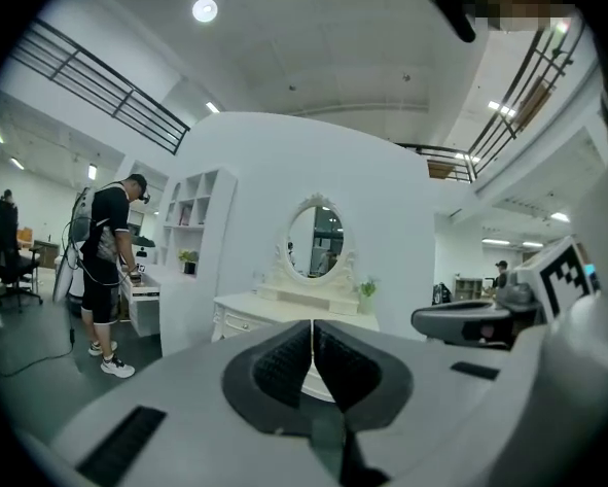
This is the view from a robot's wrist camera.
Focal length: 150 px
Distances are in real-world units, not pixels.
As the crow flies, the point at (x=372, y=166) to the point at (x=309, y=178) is 0.55 m.
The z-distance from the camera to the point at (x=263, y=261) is 1.29 m.
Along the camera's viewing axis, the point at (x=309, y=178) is 1.29 m out.
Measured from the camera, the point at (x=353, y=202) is 1.13 m away.
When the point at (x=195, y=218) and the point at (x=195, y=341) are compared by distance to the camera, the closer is the point at (x=195, y=341).
